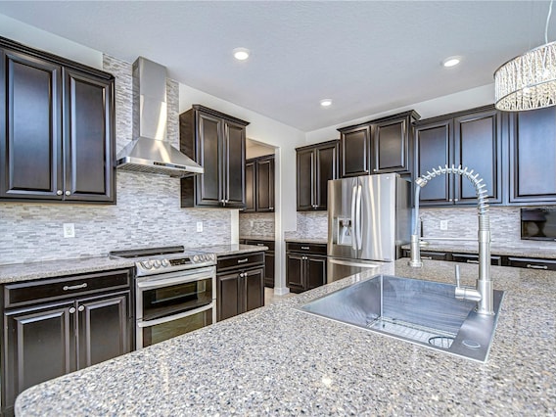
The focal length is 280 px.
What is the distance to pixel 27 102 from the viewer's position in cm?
195

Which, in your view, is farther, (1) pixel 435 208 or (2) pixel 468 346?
(1) pixel 435 208

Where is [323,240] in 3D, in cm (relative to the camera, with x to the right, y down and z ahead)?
(71, 50, 454)

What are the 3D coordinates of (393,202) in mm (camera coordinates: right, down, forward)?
(1342, -75, 3417)

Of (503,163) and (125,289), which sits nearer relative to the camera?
(125,289)

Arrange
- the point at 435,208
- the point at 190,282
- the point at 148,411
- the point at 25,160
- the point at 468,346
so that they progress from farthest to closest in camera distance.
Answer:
the point at 435,208 > the point at 190,282 > the point at 25,160 > the point at 468,346 > the point at 148,411

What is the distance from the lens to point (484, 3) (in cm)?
213

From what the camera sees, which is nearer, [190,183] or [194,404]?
[194,404]

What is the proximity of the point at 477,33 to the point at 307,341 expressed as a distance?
2.97 meters

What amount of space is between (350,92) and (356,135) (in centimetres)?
71

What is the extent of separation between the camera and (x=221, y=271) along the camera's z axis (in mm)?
2873

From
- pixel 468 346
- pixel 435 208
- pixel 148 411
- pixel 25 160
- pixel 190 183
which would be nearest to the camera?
pixel 148 411

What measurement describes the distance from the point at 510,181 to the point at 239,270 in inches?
119

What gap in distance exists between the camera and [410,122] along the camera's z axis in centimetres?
373

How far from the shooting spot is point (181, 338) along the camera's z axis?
2.68 ft

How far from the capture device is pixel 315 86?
3441mm

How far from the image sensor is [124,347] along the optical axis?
83.4 inches

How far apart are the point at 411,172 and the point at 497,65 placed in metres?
1.34

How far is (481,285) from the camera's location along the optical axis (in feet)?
3.47

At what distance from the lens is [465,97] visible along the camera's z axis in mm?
3710

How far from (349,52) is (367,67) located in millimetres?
377

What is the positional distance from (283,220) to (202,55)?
2.84 m

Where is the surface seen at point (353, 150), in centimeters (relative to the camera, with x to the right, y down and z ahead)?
(109, -85, 420)
